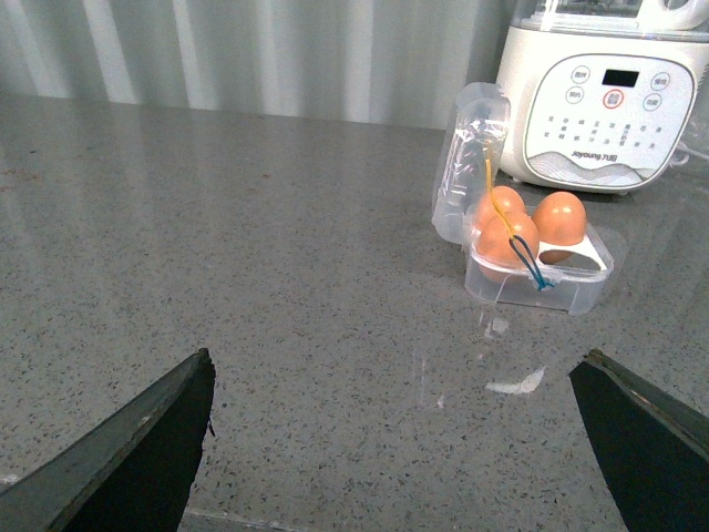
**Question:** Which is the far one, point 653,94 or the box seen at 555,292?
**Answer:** Point 653,94 sits farther back.

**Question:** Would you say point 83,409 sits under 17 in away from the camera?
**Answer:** Yes

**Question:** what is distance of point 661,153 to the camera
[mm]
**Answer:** It's about 466 mm away.

